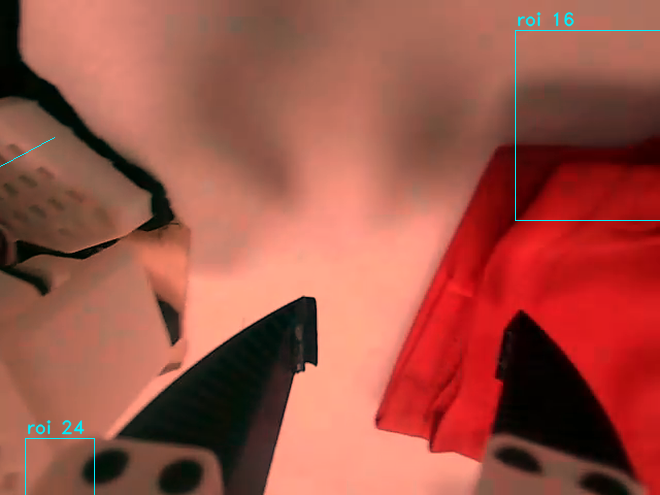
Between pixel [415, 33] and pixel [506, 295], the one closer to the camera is pixel [415, 33].
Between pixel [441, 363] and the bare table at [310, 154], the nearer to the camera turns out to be the bare table at [310, 154].
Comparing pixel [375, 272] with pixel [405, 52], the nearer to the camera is pixel [405, 52].
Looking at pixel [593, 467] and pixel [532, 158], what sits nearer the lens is pixel [593, 467].
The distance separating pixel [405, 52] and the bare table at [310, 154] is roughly 3.7 centimetres.
